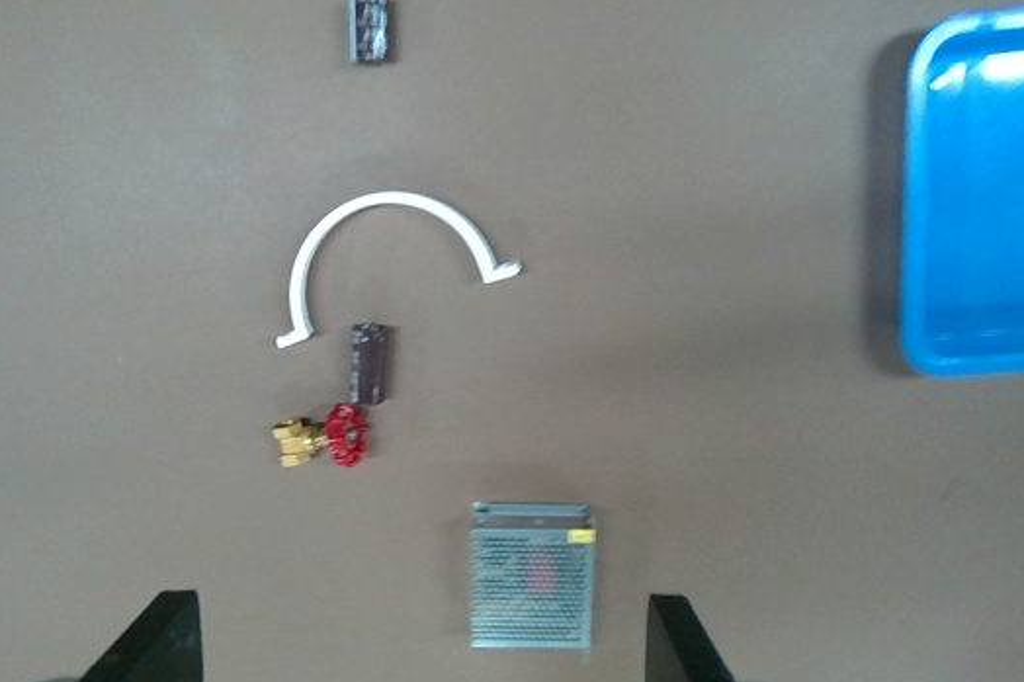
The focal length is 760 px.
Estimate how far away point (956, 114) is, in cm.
56.8
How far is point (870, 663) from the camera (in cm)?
67.2
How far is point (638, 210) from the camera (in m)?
0.592
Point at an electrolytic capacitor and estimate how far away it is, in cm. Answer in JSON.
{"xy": [370, 362], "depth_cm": 59.9}
